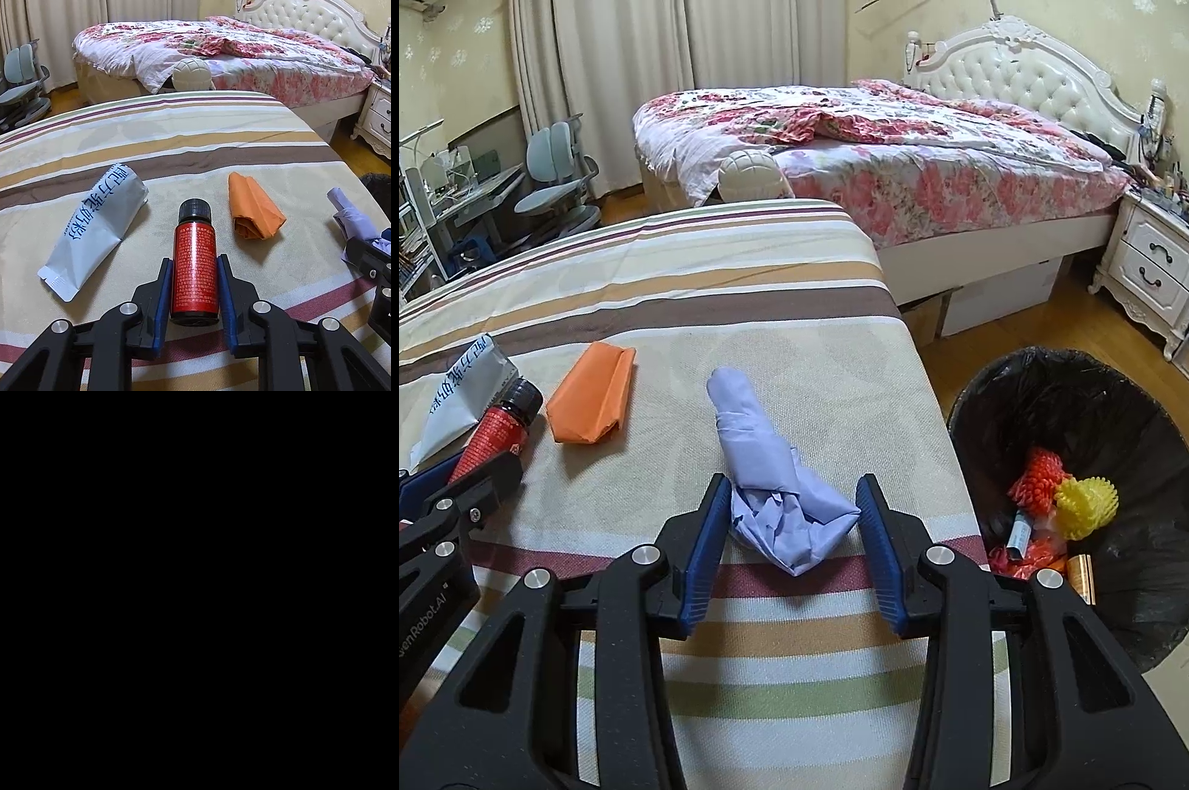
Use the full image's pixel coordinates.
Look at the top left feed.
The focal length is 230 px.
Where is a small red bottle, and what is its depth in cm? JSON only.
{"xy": [194, 271], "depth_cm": 10.3}
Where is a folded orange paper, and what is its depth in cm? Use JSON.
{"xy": [253, 207], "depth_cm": 13.7}
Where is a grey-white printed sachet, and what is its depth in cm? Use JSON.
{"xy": [98, 234], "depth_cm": 12.8}
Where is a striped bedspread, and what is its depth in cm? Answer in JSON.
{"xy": [5, 219], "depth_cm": 15.1}
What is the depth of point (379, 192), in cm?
32.2
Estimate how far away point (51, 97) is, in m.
1.986
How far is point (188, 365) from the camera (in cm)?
9.4
